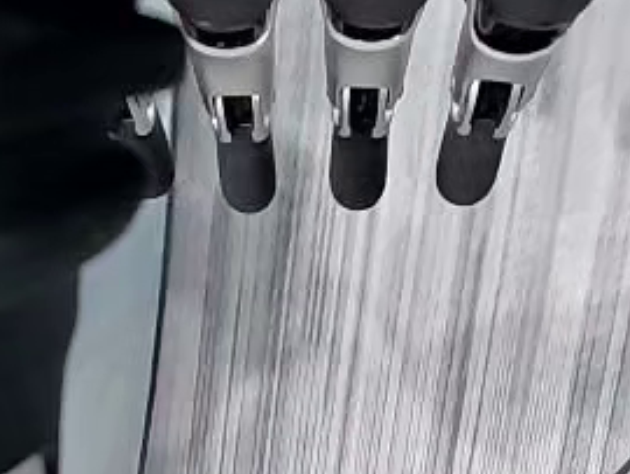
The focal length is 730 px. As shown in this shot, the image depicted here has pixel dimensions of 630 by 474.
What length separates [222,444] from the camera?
73.4 cm

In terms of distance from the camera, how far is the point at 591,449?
1.946ft

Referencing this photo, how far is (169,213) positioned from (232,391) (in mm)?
186

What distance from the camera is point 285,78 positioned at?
0.714 metres

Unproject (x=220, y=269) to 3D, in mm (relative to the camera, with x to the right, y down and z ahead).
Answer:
(-95, 34, 738)

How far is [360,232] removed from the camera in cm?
67.9

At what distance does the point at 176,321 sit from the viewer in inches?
29.86

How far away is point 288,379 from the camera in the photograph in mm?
703

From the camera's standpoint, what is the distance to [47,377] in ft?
0.226

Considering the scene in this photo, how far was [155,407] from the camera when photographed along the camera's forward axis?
76.8cm

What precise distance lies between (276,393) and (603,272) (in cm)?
31.7

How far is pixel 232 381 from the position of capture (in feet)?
2.391

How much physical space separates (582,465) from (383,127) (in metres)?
0.515

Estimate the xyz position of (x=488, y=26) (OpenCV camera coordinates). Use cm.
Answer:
(2.8, -3.4, 12.9)

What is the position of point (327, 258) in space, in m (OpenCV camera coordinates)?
(0.012, 0.021, 0.691)
